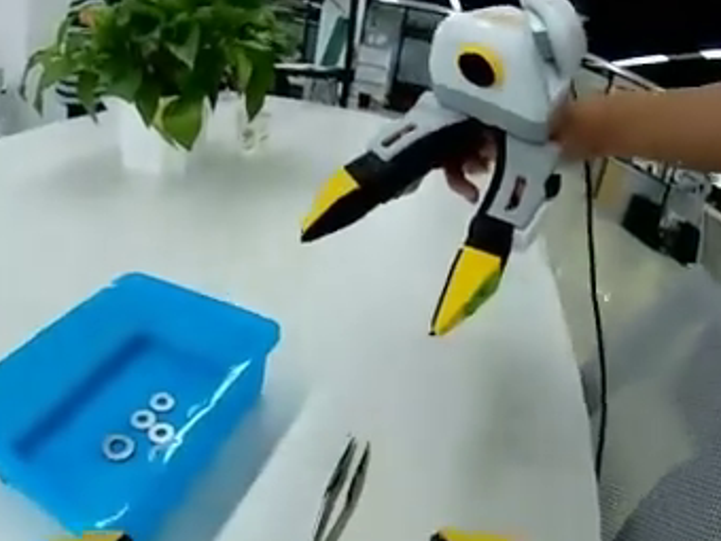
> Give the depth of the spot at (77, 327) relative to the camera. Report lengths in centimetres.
About 23.7 cm.
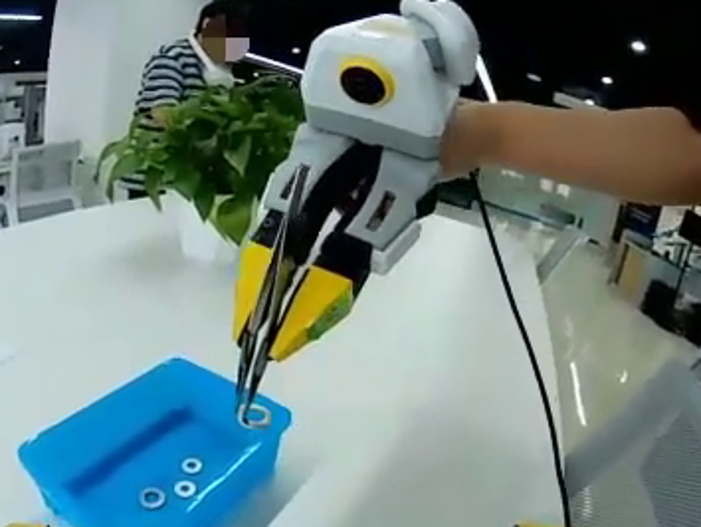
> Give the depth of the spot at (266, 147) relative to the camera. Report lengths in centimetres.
About 62.0 cm.
